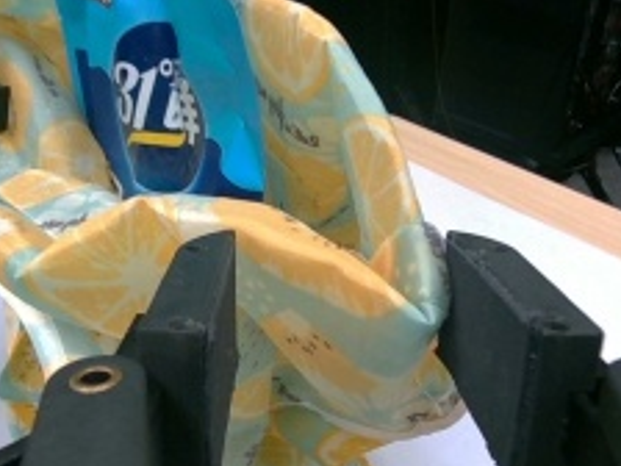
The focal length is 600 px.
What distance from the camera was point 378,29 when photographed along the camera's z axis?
4.869 feet

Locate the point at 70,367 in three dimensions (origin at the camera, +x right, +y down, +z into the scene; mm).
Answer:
(-28, 15, 68)

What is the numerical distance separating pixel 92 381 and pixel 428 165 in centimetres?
56.9

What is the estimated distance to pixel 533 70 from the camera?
5.184 ft

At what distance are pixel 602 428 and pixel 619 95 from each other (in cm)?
205.5

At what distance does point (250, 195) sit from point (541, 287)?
4.38 inches

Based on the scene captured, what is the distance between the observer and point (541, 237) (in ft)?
1.586

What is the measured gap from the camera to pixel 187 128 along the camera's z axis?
21.6cm

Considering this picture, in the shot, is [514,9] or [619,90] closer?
[514,9]

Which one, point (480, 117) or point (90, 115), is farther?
point (480, 117)

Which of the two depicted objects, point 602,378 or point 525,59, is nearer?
point 602,378

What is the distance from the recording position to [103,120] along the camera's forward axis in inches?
10.24

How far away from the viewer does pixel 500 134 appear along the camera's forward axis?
1.731m

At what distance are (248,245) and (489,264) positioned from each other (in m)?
0.049

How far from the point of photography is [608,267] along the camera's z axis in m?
0.451

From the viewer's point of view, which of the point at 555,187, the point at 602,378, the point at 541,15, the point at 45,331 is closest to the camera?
the point at 602,378

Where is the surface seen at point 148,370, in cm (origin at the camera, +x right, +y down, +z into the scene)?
(-1.9, 1.6, 7.0)

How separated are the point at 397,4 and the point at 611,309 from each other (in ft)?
3.952

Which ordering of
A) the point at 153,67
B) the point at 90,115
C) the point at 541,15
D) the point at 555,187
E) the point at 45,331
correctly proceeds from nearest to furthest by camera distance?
the point at 45,331 < the point at 153,67 < the point at 90,115 < the point at 555,187 < the point at 541,15

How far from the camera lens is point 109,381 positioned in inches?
2.62

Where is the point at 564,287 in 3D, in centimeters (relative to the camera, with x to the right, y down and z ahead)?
(17.9, 3.9, 43.4)

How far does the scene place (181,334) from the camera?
0.226ft

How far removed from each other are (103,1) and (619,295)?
37.6cm
